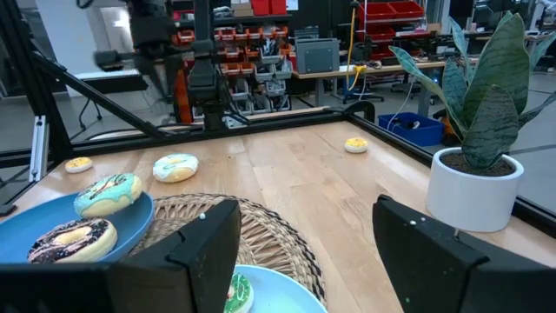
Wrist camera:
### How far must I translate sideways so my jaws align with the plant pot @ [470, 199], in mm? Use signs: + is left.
-212

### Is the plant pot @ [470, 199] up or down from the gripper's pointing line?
down

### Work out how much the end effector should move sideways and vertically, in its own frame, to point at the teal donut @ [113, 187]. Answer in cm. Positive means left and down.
(22.7, 10.5)

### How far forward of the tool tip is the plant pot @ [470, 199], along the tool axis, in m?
0.195

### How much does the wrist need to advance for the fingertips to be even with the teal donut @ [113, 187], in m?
0.229

